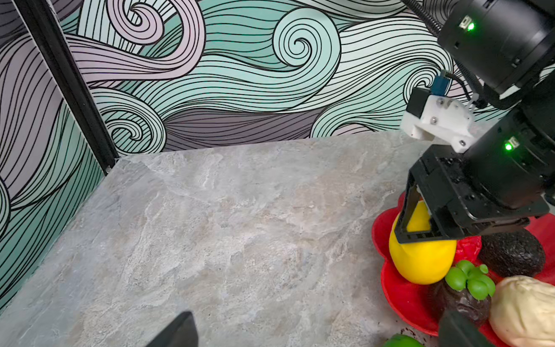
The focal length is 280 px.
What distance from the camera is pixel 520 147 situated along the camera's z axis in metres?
0.17

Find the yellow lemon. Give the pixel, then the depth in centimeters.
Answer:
(422, 258), 27.1 centimeters

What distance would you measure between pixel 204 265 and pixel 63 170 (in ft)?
1.19

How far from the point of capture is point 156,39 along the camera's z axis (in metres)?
0.57

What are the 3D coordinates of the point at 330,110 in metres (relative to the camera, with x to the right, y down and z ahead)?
(0.124, -0.136, 0.641)

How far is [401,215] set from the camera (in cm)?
27.2

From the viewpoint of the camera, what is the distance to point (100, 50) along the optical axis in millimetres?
583

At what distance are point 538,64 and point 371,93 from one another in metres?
0.49

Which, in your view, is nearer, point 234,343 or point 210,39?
point 234,343

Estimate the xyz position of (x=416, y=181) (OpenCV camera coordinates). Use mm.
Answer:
(121, 7, 232)

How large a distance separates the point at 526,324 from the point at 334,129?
0.49 meters

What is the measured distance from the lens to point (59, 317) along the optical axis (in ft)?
1.26

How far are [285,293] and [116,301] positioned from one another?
0.21 metres

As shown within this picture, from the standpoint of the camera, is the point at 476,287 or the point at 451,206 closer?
the point at 451,206

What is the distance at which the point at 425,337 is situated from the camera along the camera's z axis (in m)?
0.29

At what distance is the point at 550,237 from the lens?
0.32 m

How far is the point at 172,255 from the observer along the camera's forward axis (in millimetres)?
434

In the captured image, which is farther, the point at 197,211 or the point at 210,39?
the point at 210,39
